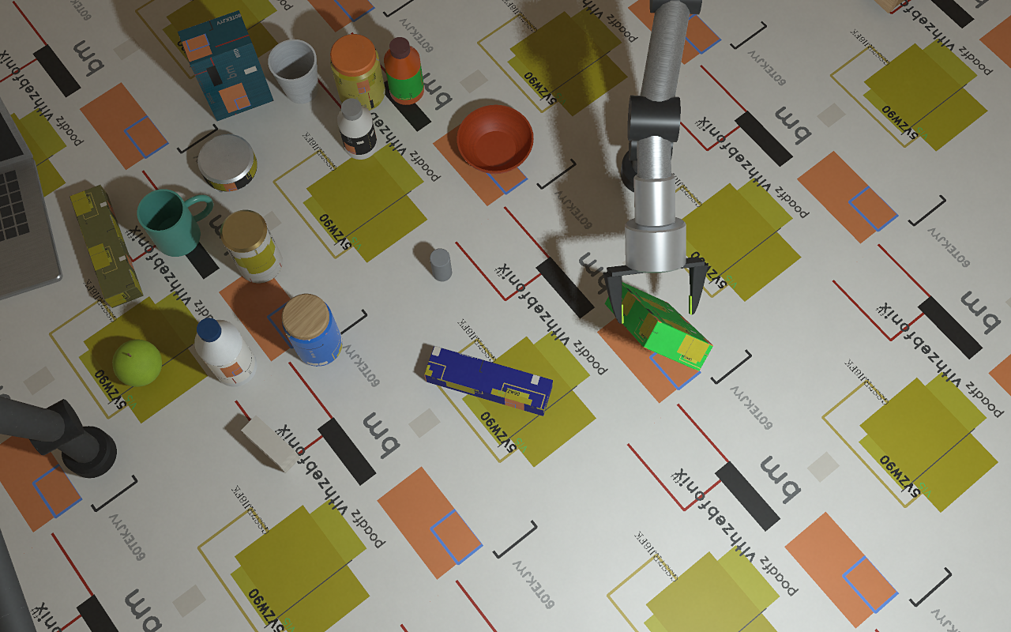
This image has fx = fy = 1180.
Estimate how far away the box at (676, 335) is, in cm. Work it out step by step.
True size ≈ 12.9 cm
Endpoints: (623, 308), (709, 352)
Size in the image = √((709 − 623)² + (352 − 308)²) = 97 px
Depth = focal length × true size ÷ size in the image = 1180 × 12.9 ÷ 97 = 156.9 cm
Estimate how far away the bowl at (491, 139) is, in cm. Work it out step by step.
True size ≈ 11.6 cm
Endpoints: (457, 139), (533, 139)
Size in the image = 533 − 457 = 76 px
Depth = focal length × true size ÷ size in the image = 1180 × 11.6 ÷ 76 = 180.1 cm
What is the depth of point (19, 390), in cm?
169.5
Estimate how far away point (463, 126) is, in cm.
180.0
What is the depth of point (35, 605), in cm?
158.8
